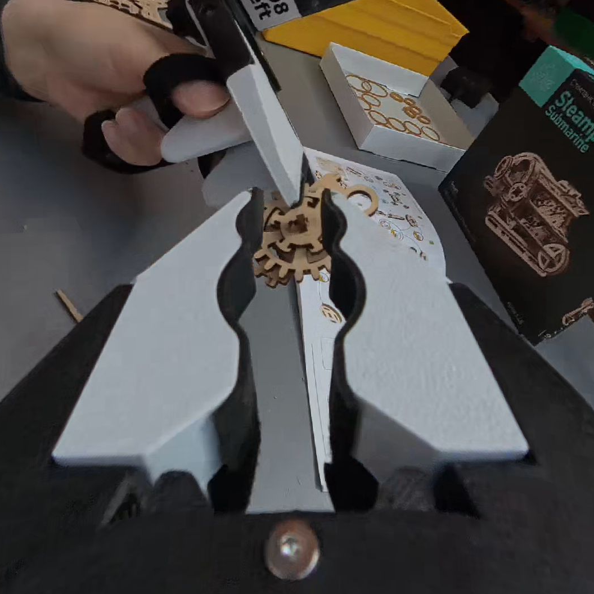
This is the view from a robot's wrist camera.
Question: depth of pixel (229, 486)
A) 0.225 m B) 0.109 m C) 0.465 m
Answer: A

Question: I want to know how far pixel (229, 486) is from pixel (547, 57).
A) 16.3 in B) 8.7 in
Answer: A

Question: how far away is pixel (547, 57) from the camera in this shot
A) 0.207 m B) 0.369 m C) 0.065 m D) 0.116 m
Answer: B

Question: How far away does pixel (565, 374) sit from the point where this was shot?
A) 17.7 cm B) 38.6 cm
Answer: B

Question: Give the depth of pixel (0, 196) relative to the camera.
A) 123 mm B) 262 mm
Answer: B

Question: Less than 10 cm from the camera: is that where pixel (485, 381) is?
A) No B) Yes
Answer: B

